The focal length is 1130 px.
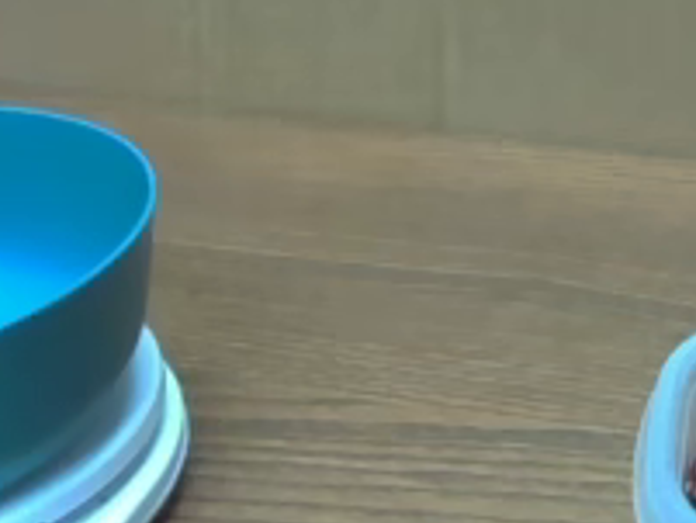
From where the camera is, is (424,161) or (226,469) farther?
(424,161)

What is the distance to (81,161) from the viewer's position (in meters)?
0.40

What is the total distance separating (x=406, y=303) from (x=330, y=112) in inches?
8.40

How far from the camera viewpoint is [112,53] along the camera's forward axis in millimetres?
706

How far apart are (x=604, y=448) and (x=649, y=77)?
270 millimetres

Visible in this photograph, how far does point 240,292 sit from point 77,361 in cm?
18.5

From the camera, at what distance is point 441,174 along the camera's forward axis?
60.4 cm

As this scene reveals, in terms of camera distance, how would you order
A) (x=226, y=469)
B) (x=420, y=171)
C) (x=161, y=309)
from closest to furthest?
(x=226, y=469), (x=161, y=309), (x=420, y=171)

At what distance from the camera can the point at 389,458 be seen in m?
0.40

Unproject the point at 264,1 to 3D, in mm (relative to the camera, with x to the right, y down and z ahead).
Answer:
(-44, -148, 656)

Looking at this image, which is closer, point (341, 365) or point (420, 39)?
point (341, 365)

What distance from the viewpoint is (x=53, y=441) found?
0.33m

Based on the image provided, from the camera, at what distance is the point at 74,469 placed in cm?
34.9

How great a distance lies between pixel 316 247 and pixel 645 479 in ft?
0.94

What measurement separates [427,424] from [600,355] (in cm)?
8.0

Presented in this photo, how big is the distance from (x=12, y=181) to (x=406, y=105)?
28.5cm

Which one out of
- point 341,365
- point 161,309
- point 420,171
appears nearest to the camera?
point 341,365

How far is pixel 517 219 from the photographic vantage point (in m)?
0.56

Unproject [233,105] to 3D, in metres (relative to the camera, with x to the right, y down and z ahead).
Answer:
(-0.064, -0.093, 0.694)

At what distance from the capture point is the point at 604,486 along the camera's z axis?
37.9cm

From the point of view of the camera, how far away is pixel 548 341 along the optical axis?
1.509ft

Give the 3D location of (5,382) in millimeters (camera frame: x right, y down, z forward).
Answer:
(-82, 29, 307)
